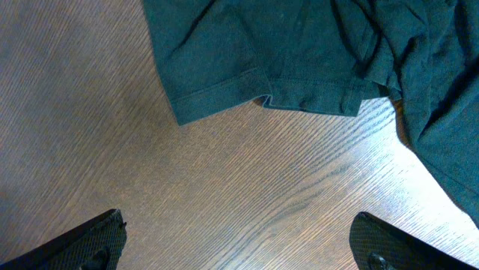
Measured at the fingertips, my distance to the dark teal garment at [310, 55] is 15.4 cm.
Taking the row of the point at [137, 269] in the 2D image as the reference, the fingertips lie above it.
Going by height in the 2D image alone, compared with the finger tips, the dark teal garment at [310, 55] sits higher.
